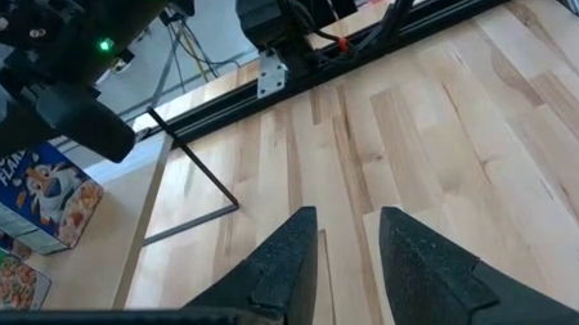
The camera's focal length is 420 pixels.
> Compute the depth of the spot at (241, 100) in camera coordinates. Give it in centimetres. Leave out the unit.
72.3
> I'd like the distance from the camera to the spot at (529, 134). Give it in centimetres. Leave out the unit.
41.1
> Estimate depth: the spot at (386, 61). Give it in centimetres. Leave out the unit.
61.6
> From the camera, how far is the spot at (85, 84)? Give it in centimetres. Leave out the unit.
32.8
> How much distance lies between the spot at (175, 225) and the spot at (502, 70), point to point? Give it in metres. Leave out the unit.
0.475
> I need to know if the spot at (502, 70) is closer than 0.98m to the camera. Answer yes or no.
Yes
